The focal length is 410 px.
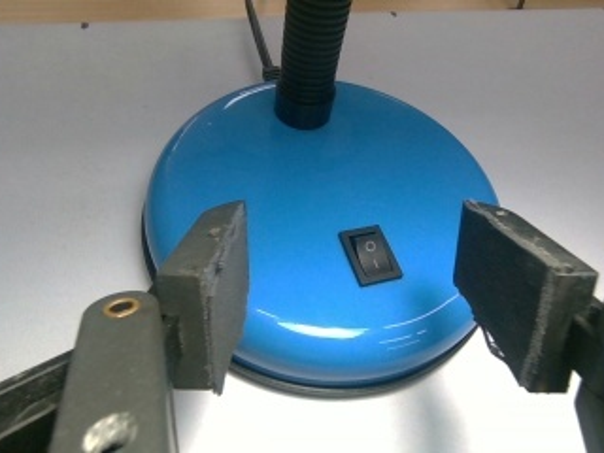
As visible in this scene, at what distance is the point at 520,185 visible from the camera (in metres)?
0.199

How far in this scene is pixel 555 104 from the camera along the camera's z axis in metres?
0.246

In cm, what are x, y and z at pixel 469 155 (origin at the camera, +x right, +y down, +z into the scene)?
(7.0, -3.0, 17.1)

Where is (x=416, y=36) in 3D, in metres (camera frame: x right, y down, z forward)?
(0.077, -0.128, 0.273)

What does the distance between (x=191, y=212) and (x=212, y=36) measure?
156 mm

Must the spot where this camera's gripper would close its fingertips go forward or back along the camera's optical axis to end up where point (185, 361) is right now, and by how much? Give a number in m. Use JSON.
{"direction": "back", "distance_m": 0.038}

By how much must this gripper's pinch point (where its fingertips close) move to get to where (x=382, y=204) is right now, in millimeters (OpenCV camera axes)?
(17, -10, 38)

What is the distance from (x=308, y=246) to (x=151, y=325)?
7.7 cm

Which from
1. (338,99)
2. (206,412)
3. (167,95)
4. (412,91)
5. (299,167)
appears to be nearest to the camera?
(206,412)

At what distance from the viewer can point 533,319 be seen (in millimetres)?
71

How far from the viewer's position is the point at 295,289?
0.418 feet

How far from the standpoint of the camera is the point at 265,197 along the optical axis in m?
0.146

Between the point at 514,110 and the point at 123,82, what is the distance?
0.219 m

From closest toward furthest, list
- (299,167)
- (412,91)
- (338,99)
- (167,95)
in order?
(299,167), (338,99), (167,95), (412,91)

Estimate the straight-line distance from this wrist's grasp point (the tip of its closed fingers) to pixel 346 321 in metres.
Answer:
0.029

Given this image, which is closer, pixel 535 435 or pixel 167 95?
pixel 535 435

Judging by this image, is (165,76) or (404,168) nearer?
(404,168)

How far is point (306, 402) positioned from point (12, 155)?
0.159 metres

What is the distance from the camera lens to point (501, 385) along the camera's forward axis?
138 millimetres

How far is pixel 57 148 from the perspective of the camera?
18.2cm

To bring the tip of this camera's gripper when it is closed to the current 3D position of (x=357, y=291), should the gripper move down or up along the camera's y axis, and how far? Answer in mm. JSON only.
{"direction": "down", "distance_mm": 18}

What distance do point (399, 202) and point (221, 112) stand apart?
8.1 cm

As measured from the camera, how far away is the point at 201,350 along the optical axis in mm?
73

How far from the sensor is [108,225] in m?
0.161

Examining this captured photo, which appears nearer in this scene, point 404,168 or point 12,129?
point 404,168

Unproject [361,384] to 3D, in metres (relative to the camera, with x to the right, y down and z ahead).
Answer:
(0.019, 0.050, 0.129)

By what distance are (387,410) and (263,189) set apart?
0.085 metres
